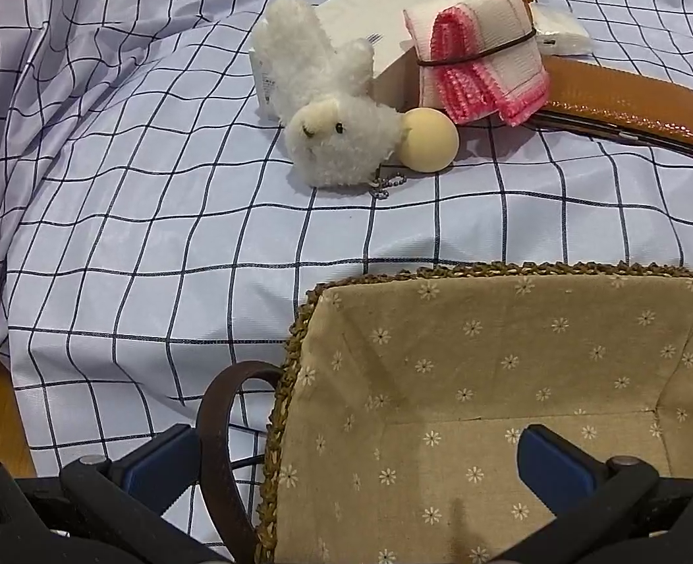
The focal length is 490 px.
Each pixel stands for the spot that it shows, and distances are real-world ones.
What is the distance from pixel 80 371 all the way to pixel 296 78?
0.210m

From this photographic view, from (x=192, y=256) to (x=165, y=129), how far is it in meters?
0.127

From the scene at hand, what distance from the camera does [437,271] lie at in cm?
23.5

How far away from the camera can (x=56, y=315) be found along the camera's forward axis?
0.265 m

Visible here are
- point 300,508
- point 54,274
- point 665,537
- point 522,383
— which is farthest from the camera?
point 54,274

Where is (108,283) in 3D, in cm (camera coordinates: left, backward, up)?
(14.1, -26.7, 0.1)

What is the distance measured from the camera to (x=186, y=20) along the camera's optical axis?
0.432 metres

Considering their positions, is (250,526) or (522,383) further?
(522,383)

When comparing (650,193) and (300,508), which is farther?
(650,193)

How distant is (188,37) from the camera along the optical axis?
41.2 centimetres

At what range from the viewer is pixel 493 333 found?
241 mm

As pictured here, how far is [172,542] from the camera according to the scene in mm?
64

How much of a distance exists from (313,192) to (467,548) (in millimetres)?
212

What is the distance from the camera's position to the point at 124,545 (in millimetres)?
64

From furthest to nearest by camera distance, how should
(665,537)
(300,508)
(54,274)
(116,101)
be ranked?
(116,101) > (54,274) > (300,508) > (665,537)

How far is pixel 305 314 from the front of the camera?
0.734ft

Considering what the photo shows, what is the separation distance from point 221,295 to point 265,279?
0.026 metres

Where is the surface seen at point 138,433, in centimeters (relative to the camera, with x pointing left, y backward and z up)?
(13.2, -27.9, -9.3)

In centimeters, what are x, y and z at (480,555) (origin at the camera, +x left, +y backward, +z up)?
(-6.7, -21.4, -13.8)

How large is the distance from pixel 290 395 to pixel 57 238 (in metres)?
0.224

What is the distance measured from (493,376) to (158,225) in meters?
0.217

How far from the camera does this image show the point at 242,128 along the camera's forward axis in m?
0.322

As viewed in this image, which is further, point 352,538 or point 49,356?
point 49,356
